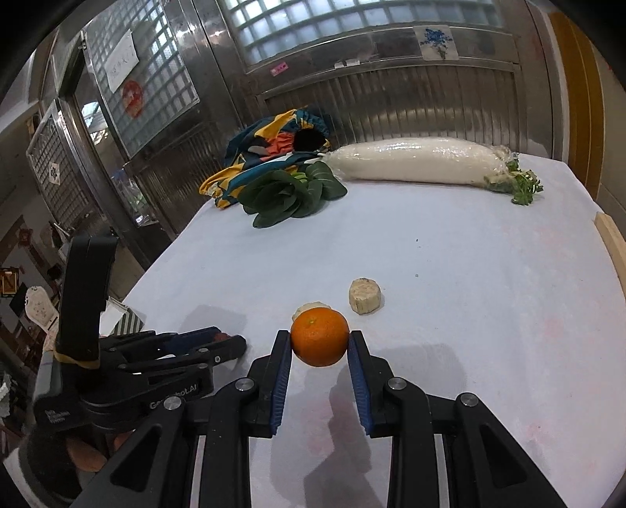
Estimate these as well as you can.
distance camera to the point at <365, 370> - 3.4 inches.
the point at <252, 443> depth value - 5.4 inches.
the point at <365, 370> to the point at <123, 223> straight line - 84.2 inches.
the point at <264, 338> distance from the point at <450, 189> - 12.0 inches.
